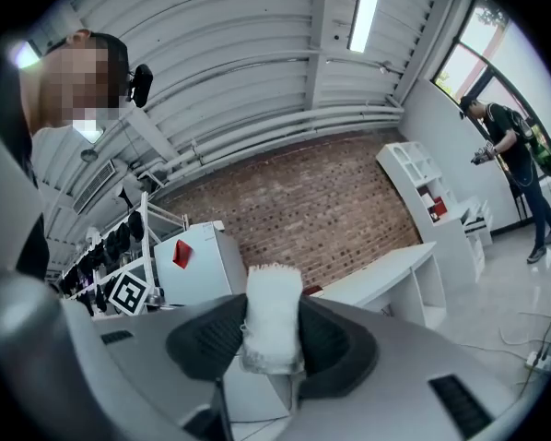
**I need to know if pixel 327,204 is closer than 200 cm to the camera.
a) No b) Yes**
b

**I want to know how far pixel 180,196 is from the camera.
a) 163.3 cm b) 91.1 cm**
a

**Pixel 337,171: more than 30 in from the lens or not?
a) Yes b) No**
a

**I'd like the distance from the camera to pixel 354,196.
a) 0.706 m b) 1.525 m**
b

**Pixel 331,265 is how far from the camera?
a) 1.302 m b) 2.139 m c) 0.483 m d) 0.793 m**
a

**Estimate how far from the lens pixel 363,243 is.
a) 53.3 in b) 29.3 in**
a

